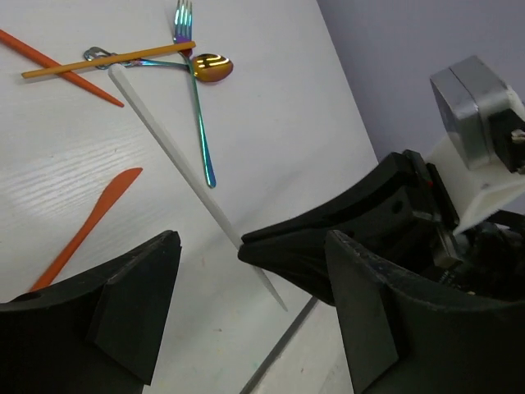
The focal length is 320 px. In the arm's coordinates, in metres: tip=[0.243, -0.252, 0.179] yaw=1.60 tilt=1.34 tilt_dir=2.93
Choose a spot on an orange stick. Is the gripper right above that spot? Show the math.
Orange stick: at (13, 43)
Spot straight below the gripper: (113, 271)
Error right in the image ~ -0.101 m
Error up in the image ~ 0.157 m
Image right, in the arm's axes = (cos(yaw), sin(yaw)) = (cos(1.60), sin(1.60)) = (-0.029, 1.000)
Image up, in the arm's axes = (-sin(yaw), cos(yaw)) = (-1.000, -0.029)
Move = error right * image right + error up * image up = -0.101 * (-0.029, 1.000) + 0.157 * (-1.000, -0.029) = (-0.154, -0.106) m
Goal = tip + move = (0.243, -0.252) + (-0.154, -0.106) = (0.089, -0.358) m
Distance to move = sqrt((-0.154)**2 + (-0.106)**2) = 0.187 m
Lined up (within 0.02 m)? 0.187 >= 0.02, so no
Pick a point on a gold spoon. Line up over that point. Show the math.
Gold spoon: at (210, 67)
Spot straight below the gripper: (113, 271)
Error right in the image ~ 0.064 m
Error up in the image ~ 0.231 m
Image right, in the arm's axes = (cos(yaw), sin(yaw)) = (cos(1.60), sin(1.60)) = (-0.029, 1.000)
Image up, in the arm's axes = (-sin(yaw), cos(yaw)) = (-1.000, -0.029)
Move = error right * image right + error up * image up = 0.064 * (-0.029, 1.000) + 0.231 * (-1.000, -0.029) = (-0.233, 0.057) m
Goal = tip + move = (0.243, -0.252) + (-0.233, 0.057) = (0.010, -0.195) m
Distance to move = sqrt((-0.233)**2 + 0.057**2) = 0.240 m
Lined up before the move (within 0.02 m)? 0.240 >= 0.02, so no
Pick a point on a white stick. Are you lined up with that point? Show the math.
White stick: at (117, 71)
Spot straight below the gripper: (113, 271)
Error right in the image ~ -0.029 m
Error up in the image ~ 0.174 m
Image right, in the arm's axes = (cos(yaw), sin(yaw)) = (cos(1.60), sin(1.60)) = (-0.029, 1.000)
Image up, in the arm's axes = (-sin(yaw), cos(yaw)) = (-1.000, -0.029)
Move = error right * image right + error up * image up = -0.029 * (-0.029, 1.000) + 0.174 * (-1.000, -0.029) = (-0.173, -0.034) m
Goal = tip + move = (0.243, -0.252) + (-0.173, -0.034) = (0.070, -0.286) m
Distance to move = sqrt((-0.173)**2 + (-0.034)**2) = 0.176 m
Lined up (within 0.02 m)? 0.176 >= 0.02, so no
